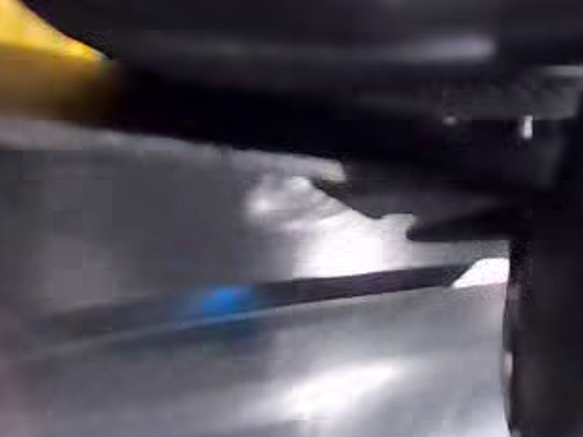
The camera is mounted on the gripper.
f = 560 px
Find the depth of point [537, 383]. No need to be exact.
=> 0.07 m
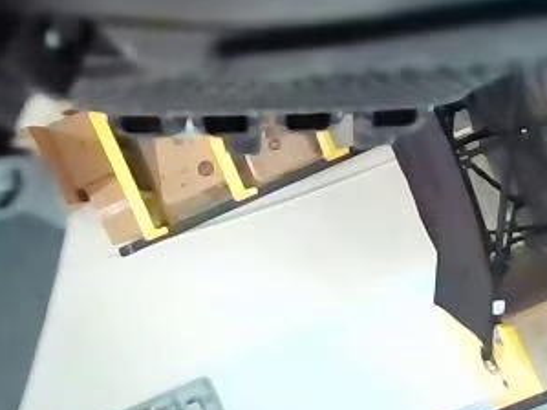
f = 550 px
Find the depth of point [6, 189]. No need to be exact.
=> 0.06 m
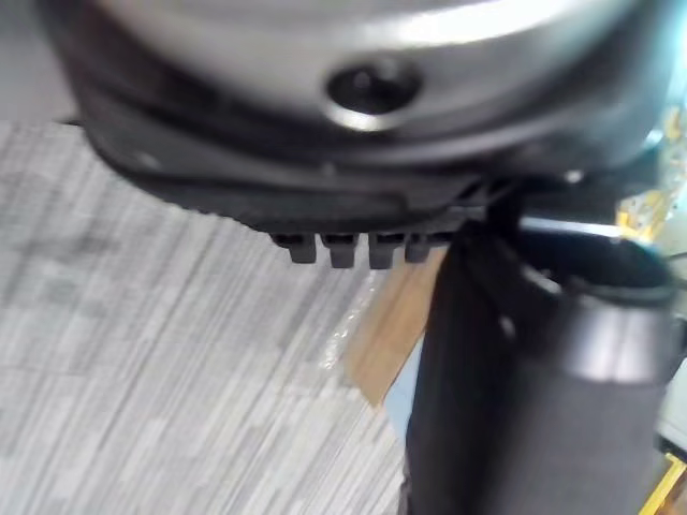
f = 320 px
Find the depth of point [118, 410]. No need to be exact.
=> 0.78 m
